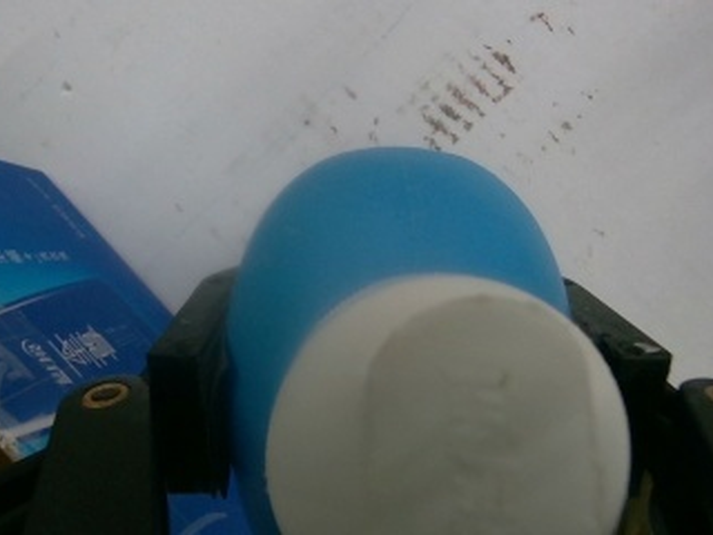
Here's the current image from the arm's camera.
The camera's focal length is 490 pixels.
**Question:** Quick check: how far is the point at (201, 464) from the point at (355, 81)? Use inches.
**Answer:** That's roughly 10.4 inches.

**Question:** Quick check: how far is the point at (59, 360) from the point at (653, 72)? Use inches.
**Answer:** That's roughly 13.9 inches.

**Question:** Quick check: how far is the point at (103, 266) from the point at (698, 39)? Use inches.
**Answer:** That's roughly 14.8 inches.

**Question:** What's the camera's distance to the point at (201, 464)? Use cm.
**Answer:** The depth is 7.4 centimeters.

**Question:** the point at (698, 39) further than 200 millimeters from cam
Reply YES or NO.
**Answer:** YES

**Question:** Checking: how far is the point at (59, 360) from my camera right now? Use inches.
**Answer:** The camera is 6.8 inches from the point at (59, 360).

